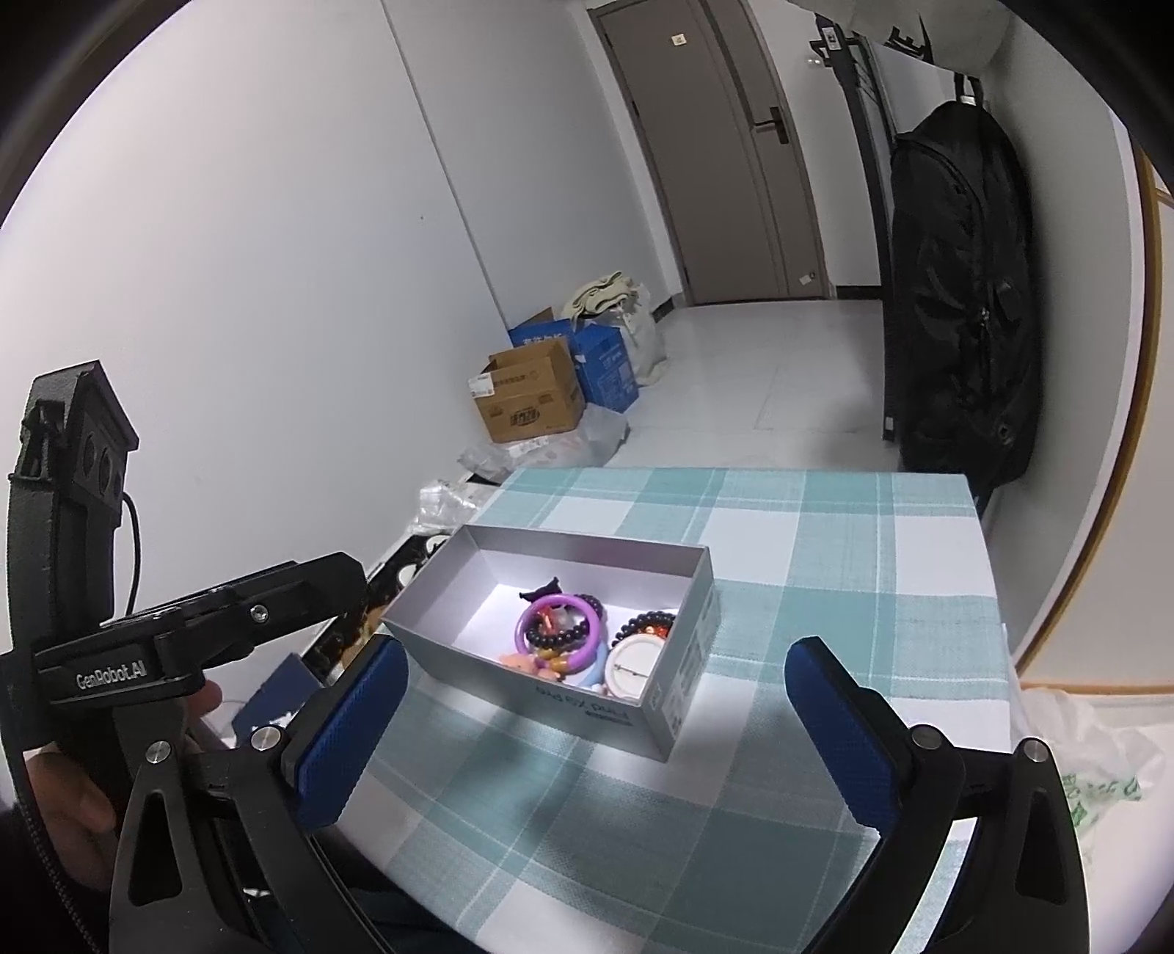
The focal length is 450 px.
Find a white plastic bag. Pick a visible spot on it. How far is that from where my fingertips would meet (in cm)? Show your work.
Where the fingertips would meet: pixel (601, 633), depth ≈ 12.9 cm
White plastic bag: pixel (601, 432), depth ≈ 126.2 cm
Ahead = object depth - fingertip depth = 126.2 - 12.9 = 113.3 cm
Right of the fingertips ≈ 1.0 cm
Down from the fingertips ≈ -25.0 cm
Distance = sqrt(ahead^2 + right^2 + down^2) = sqrt(113.3^2 + 1.0^2 + (-25.0)^2) = 116.0 cm
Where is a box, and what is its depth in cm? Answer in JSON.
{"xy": [527, 392], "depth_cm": 117.4}
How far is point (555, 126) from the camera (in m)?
1.42
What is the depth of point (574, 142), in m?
1.54
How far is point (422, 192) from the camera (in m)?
1.00
